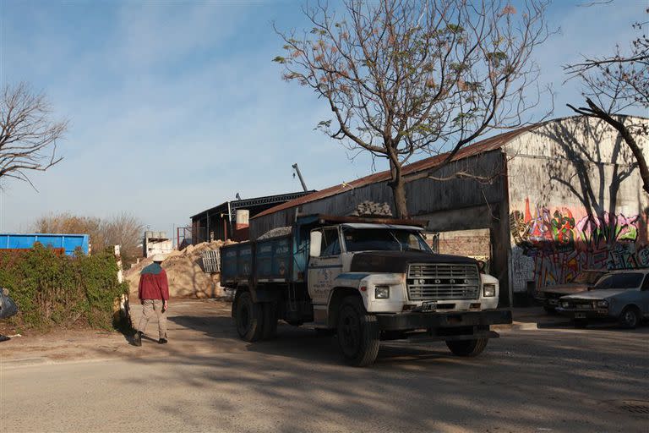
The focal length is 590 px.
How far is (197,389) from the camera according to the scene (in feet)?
24.8

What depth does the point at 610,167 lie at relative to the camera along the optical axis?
2509 centimetres

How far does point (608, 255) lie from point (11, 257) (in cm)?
2177

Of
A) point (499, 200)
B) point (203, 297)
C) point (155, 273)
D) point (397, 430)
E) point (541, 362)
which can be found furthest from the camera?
point (203, 297)

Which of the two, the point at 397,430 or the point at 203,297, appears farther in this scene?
the point at 203,297

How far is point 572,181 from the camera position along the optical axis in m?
23.9

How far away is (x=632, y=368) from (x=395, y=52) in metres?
11.2

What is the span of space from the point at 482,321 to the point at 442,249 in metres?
13.5

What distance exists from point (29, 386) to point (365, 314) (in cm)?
485

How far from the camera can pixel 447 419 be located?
5773 mm

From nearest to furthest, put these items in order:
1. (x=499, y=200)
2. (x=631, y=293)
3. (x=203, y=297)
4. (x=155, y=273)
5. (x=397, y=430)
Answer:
1. (x=397, y=430)
2. (x=155, y=273)
3. (x=631, y=293)
4. (x=499, y=200)
5. (x=203, y=297)

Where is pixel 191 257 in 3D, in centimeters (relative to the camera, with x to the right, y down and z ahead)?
(-687, 212, 3047)

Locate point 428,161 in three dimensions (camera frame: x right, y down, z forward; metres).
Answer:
(5.08, -2.72, 28.97)

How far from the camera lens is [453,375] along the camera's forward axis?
8.16 m

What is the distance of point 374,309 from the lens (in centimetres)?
869

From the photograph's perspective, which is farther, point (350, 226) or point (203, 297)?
point (203, 297)

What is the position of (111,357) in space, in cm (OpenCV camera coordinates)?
(-404, 267, 1122)

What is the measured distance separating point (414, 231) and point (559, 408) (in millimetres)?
5073

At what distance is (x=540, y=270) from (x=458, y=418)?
1785 cm

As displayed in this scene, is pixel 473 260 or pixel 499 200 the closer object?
pixel 473 260

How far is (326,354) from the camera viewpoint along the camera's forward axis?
1077cm

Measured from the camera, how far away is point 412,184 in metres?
26.8

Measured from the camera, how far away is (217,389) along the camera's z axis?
751 cm
